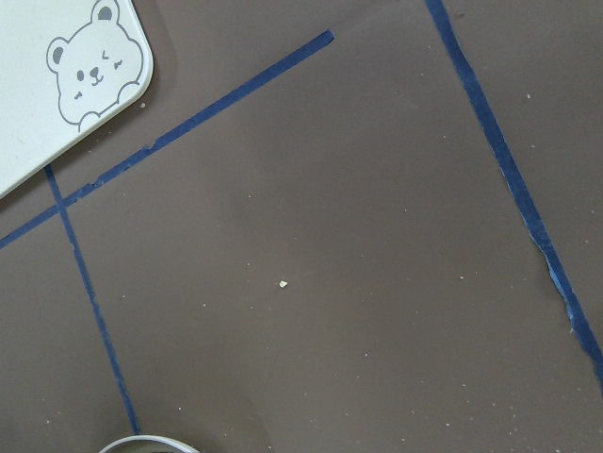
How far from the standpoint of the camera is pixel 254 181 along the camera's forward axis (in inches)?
14.29

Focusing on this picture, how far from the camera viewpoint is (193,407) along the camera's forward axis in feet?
1.309

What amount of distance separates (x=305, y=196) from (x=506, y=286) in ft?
0.519

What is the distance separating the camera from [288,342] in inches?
14.11

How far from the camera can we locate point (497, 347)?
0.298 metres

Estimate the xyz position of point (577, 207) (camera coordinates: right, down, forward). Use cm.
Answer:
(17.4, -1.1, 27.6)

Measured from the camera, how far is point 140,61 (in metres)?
0.398

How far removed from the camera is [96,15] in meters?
0.415

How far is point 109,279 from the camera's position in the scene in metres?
0.431

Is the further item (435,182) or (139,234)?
(139,234)

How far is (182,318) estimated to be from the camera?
0.399 meters

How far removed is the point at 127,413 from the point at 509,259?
1.241ft

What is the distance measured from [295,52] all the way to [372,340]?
0.758 ft

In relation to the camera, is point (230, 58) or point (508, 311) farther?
point (230, 58)

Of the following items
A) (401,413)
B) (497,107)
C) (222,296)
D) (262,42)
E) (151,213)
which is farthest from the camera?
(151,213)

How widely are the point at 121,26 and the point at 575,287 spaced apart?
1.408ft

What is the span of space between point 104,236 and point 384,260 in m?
0.279

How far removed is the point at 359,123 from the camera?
32.6 cm

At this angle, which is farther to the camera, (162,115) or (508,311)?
(162,115)

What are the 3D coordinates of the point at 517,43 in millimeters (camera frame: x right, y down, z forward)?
(140, -118, 284)

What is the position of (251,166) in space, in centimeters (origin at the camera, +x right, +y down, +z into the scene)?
(-4.3, -4.9, 36.3)

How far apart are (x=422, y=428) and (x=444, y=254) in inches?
5.12

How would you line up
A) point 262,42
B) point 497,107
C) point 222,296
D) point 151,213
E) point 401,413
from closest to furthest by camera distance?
point 497,107, point 401,413, point 262,42, point 222,296, point 151,213
